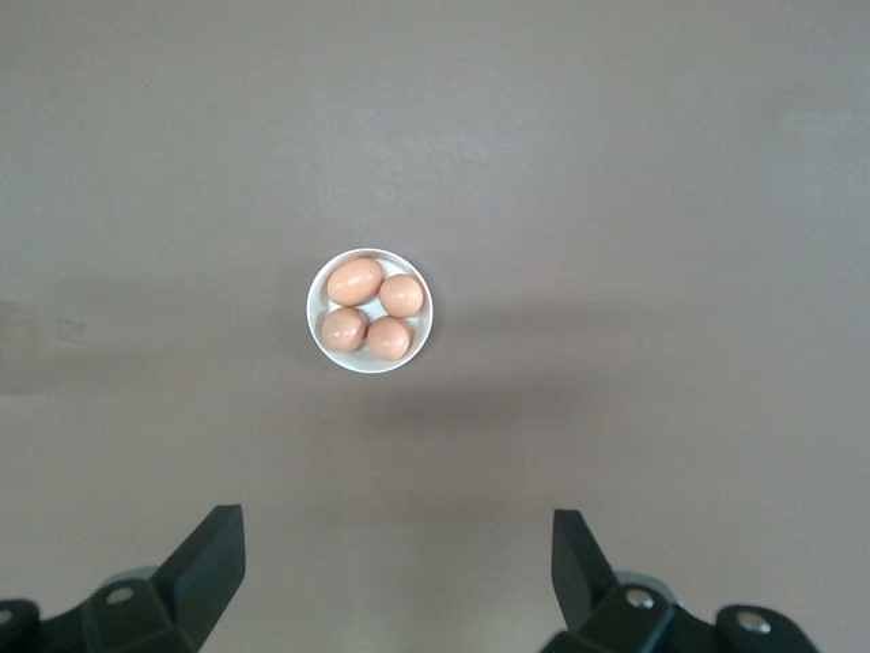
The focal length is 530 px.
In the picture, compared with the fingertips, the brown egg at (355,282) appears higher.
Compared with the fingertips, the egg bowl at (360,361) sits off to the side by 6.2 cm left.
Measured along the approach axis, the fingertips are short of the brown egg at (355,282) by 34.7 cm.
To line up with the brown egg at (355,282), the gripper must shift left.
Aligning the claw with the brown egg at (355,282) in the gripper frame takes 6.5 cm left and 6.4 cm up.
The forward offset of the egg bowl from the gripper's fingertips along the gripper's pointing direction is 35.2 cm.
